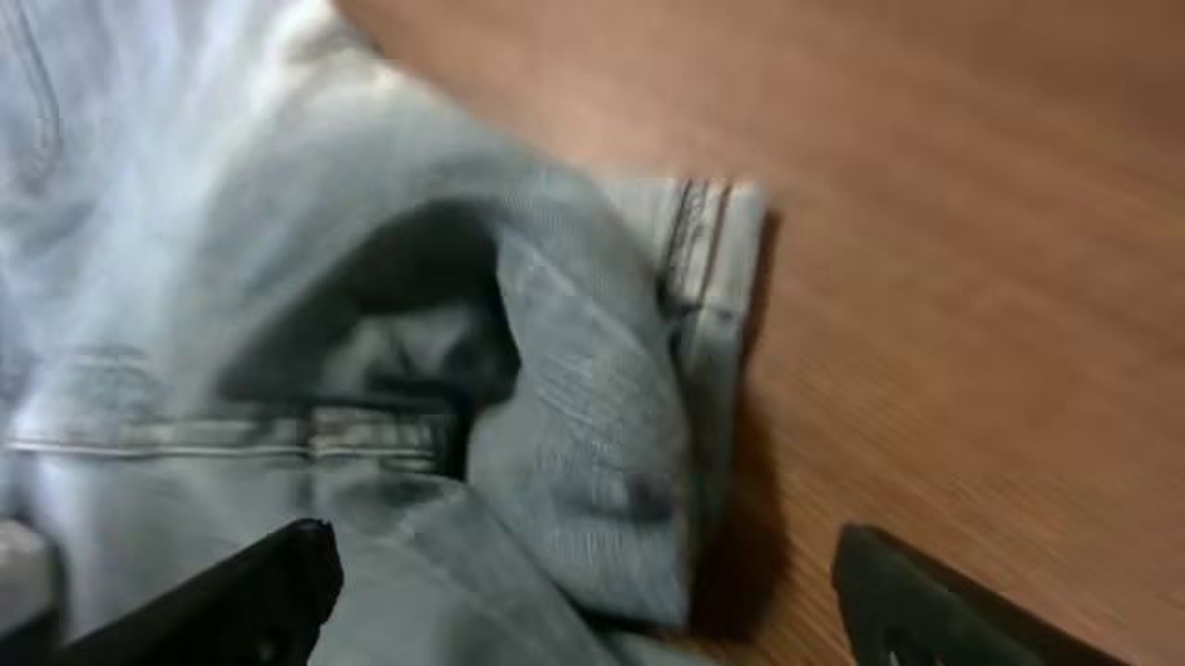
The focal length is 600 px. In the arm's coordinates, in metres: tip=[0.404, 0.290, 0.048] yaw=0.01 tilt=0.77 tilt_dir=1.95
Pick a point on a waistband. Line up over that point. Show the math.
Waistband: pixel (611, 465)
Where the gripper would land: (651, 537)
Gap right in the picture ≈ -0.007 m
Gap up in the picture ≈ 0.015 m
Picture right, in the arm's axes = (cos(yaw), sin(yaw)) = (cos(0.01), sin(0.01)) = (1.000, 0.010)
Picture up, in the arm's axes = (-sin(yaw), cos(yaw)) = (-0.010, 1.000)
Move = gap right × picture right + gap up × picture up = -0.007 × (1.000, 0.010) + 0.015 × (-0.010, 1.000) = (-0.007, 0.015) m
Goal = tip + move = (0.404, 0.290) + (-0.007, 0.015) = (0.397, 0.305) m
Distance to move = √((-0.007)² + 0.015²) = 0.017 m
Lined up before moving (within 0.02 m)? 0.017 < 0.02, so yes
